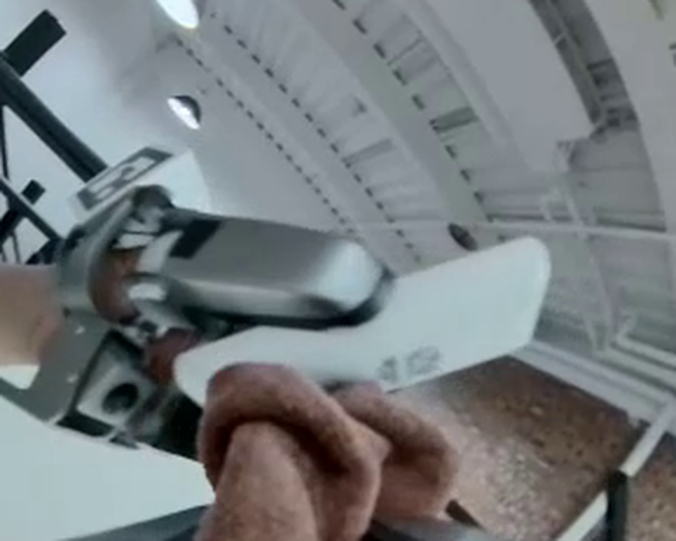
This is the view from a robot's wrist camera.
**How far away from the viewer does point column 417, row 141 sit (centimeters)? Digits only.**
300.3

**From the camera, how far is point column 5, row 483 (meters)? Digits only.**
1.411

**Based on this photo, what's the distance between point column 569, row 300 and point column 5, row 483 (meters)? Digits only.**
4.748

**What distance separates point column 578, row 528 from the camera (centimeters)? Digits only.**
171.9

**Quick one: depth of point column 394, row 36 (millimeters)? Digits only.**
2486

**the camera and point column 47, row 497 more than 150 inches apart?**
No.

